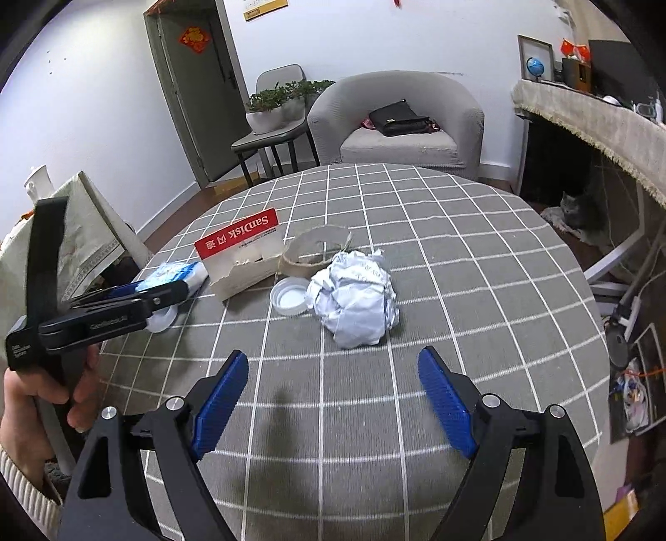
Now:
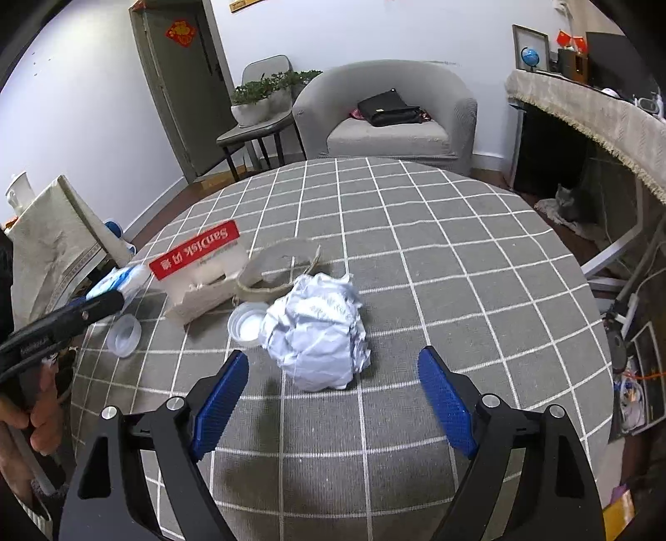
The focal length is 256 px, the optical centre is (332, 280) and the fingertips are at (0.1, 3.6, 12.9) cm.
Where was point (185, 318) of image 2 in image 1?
[226, 294]
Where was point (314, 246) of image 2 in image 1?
[345, 232]
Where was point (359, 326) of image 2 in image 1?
[391, 289]
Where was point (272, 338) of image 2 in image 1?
[319, 298]
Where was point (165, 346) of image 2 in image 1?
[204, 320]
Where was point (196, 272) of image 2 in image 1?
[237, 254]
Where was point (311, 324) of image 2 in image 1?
[352, 285]
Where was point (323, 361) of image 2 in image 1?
[362, 315]
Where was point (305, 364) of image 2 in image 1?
[347, 317]
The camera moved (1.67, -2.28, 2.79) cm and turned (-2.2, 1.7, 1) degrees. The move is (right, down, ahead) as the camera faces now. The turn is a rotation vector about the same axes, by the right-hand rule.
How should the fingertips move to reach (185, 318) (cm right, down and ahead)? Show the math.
Same point in image 1: (226, 294)
Lens distortion: too large to triangulate
Depth by eye ~ 16.2 cm
Right of the camera ~ -10.6 cm
Down from the camera ~ 2.8 cm
Offset = (right, down, depth) - fingertips = (-10.6, 2.8, 16.2) - (0.1, 3.6, 12.9) = (-10.7, -0.8, 3.3) cm
Would closing now pinch that exact spot? no
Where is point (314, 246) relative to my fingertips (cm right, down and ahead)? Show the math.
Same point in image 1: (345, 232)
Lens distortion: small
Corrected for the turn = (345, 232) rotated by (2.2, -1.7, -1) degrees = (337, 222)
Parallax in y = 222 - 246 = -24 px
Pixels from centre = 222 - 280 = -58 px
Depth = (focal length * move down - pixels from centre * move ahead) / parallax = (256 * (-2.28) - (-58) * 2.79) / (-24) = (-583.68 - (-161.82)) / (-24) = -421.86 / (-24) = 17.6 cm
Right of the camera = (x - centre x) * depth / focal length = (314 - 332) * 17.6 / 256 = -1.2 cm
Down from the camera = (y - centre y) * depth / focal length = (246 - 280) * 17.6 / 256 = -2.3 cm
Offset = (right, down, depth) - fingertips = (-1.2, -2.3, 17.6) - (0.1, 3.6, 12.9) = (-1.3, -5.9, 4.7) cm
Would closing now pinch that exact spot? no
